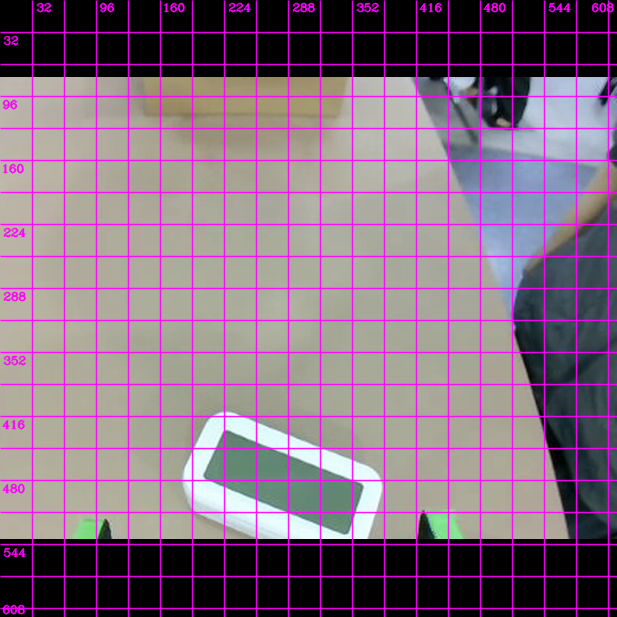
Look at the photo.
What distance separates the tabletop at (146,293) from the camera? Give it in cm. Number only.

50.6

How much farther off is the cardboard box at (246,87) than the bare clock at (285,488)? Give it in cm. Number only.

26.1

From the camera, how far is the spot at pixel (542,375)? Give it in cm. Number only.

66.7

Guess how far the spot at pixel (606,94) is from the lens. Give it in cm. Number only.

279.4

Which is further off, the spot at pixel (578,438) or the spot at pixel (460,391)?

spot at pixel (578,438)

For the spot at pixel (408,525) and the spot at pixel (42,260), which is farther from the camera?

spot at pixel (42,260)

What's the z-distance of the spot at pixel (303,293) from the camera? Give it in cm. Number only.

53.3

